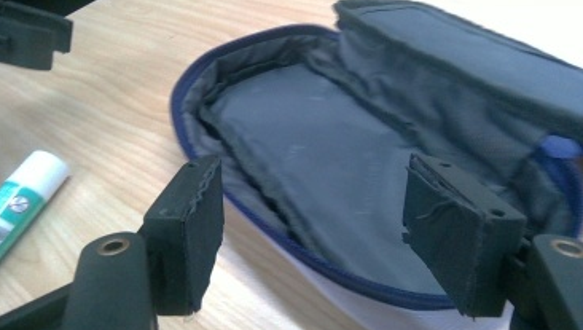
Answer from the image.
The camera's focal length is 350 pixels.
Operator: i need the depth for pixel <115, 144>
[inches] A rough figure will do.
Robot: 10 inches
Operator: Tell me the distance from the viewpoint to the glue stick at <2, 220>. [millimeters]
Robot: 191 millimeters
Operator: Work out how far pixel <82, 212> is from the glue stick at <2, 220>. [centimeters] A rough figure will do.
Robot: 4 centimeters
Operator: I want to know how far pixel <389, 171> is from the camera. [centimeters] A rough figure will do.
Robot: 19 centimeters
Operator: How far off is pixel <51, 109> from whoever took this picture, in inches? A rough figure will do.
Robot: 11 inches
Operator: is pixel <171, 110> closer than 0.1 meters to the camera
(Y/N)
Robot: N
